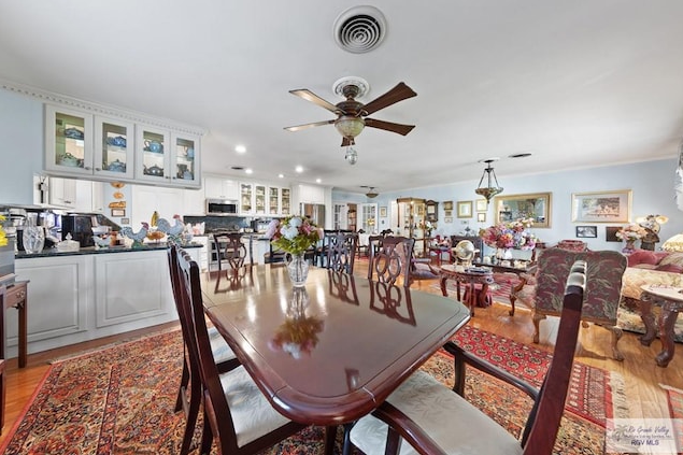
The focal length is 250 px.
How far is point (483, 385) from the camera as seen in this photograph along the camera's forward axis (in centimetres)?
175

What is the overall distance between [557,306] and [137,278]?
4158 mm

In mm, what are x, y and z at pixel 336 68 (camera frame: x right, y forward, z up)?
(-41, 1848, 1187)

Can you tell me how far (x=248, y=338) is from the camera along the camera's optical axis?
3.08 feet

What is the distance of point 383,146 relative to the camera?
3818 millimetres

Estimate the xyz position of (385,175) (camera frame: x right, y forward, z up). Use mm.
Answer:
(1072, 6042, 1260)

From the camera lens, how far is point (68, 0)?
1.30 m

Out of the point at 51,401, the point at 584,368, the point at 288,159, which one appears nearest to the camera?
the point at 51,401

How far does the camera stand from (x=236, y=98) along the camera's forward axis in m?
2.32

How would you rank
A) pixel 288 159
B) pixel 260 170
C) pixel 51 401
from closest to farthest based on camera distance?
pixel 51 401 < pixel 288 159 < pixel 260 170

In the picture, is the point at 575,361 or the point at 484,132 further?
the point at 484,132

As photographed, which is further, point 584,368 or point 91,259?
point 91,259

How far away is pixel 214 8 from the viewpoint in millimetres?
1347

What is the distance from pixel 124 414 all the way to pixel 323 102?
234 cm

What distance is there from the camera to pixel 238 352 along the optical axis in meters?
0.86

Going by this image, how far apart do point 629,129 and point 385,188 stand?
5565 millimetres

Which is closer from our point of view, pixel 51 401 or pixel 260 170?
pixel 51 401

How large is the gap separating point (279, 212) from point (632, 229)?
23.5ft

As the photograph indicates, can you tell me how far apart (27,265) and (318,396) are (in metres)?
3.00

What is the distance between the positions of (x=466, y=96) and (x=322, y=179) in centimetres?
441

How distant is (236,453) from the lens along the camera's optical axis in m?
0.81

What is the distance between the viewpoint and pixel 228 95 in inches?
88.9

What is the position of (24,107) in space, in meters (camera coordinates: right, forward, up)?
(-2.84, 2.22, 1.08)
